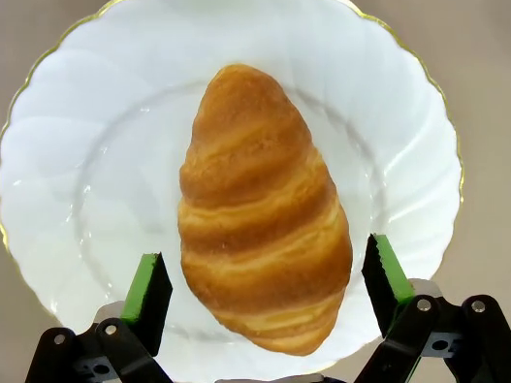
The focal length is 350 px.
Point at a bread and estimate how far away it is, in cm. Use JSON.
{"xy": [263, 225], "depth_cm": 11.4}
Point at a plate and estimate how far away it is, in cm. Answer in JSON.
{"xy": [95, 138], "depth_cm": 13.2}
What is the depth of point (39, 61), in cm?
11.5
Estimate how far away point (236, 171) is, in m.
0.114
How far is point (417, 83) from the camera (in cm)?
12.5
